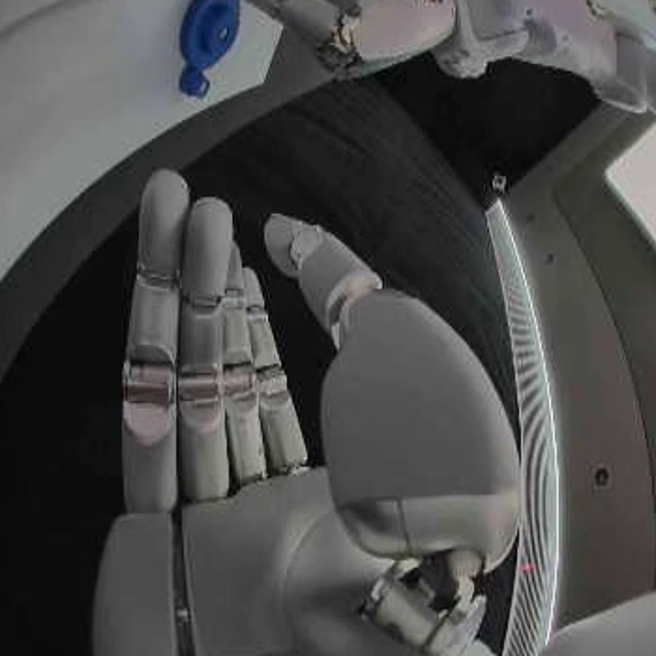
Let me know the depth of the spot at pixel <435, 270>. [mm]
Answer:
1293 millimeters
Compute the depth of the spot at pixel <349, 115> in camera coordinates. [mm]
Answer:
1411 millimeters
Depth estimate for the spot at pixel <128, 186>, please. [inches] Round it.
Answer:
7 inches
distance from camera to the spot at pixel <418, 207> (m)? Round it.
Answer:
1.45 meters
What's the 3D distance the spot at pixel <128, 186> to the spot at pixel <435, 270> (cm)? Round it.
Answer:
137 centimeters
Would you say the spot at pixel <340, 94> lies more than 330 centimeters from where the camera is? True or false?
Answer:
false
